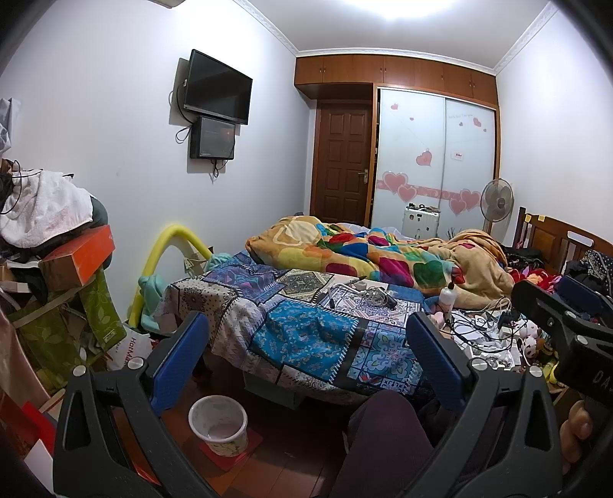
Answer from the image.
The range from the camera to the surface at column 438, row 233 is 2.33m.
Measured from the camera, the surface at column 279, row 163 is 2.53m away.
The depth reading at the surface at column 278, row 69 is 2.03m.
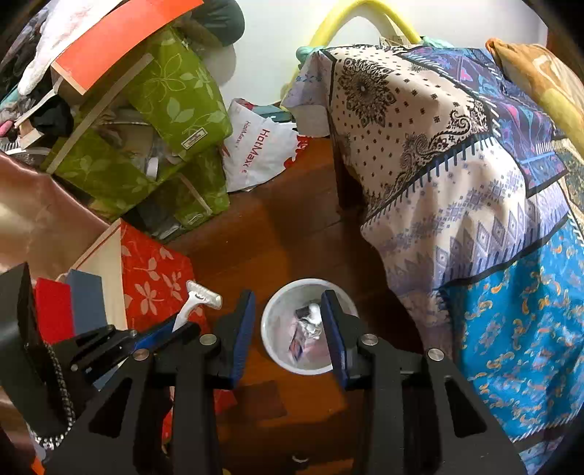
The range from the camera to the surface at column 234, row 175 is 0.75m.
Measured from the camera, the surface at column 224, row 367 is 0.07m away.
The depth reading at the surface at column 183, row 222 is 0.75m.
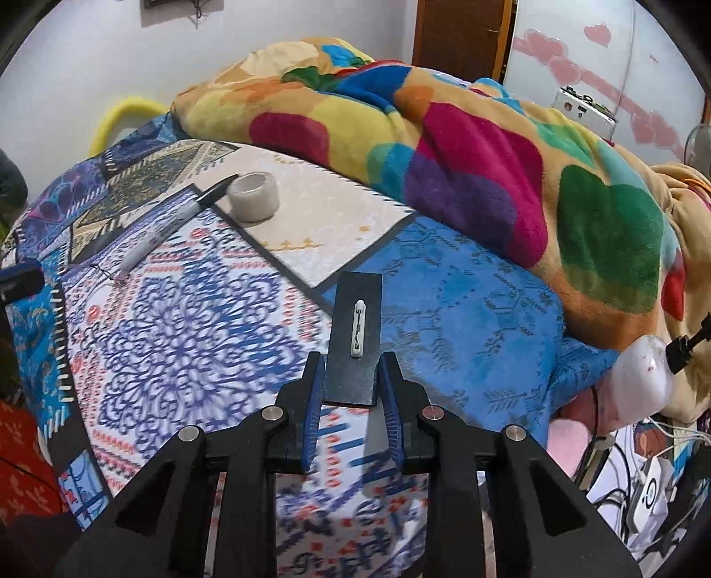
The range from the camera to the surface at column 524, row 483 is 0.04m.
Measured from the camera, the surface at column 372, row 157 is 0.26m away.
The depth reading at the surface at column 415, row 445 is 0.06m.
